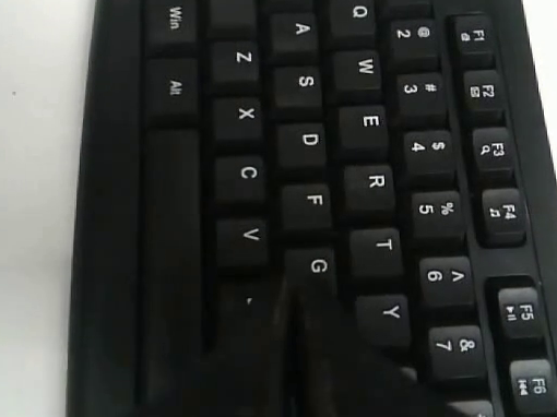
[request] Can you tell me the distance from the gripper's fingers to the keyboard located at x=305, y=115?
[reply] 2.8 inches
